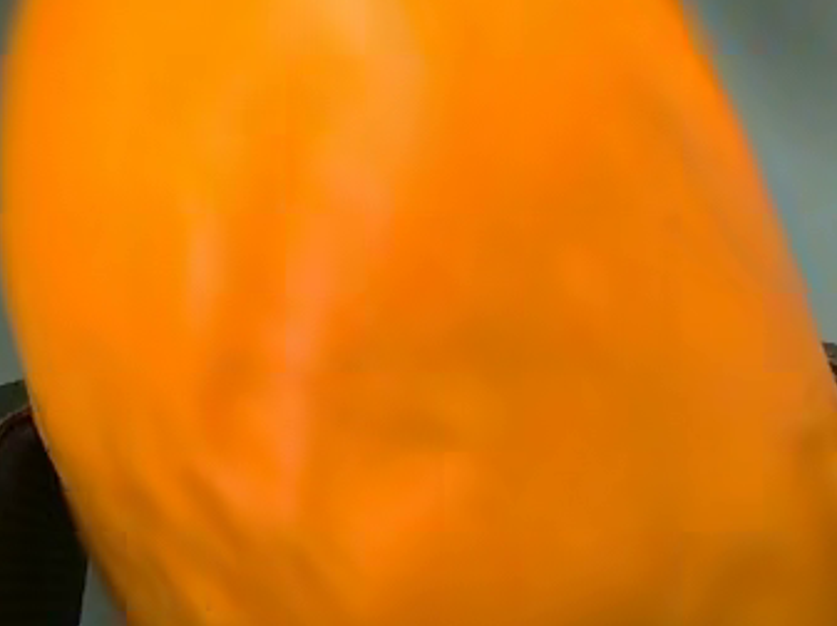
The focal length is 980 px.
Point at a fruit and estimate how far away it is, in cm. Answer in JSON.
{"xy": [433, 393], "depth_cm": 5.7}
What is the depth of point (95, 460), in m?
0.07
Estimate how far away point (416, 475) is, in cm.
5.7
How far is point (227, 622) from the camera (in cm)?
6.2
